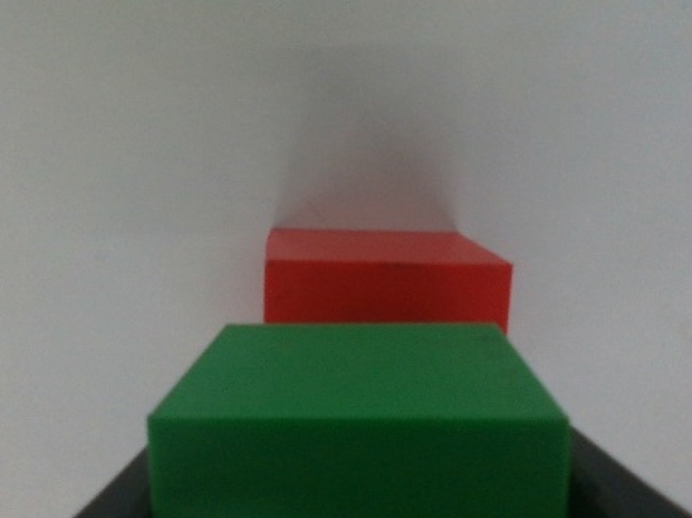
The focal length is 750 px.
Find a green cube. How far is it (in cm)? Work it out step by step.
Location: (360, 450)
Edges: (149, 460), (570, 460)
Apparent span = 570 − 149 = 421 px
Actual span ≈ 5.1 cm
Distance = focal length × actual span / apparent span = 750 × 5.1 / 421 = 9.1 cm
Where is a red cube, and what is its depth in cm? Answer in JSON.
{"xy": [388, 277], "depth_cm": 14.8}
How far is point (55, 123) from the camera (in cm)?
18.3
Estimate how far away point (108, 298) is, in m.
0.192
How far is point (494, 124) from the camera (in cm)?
19.0
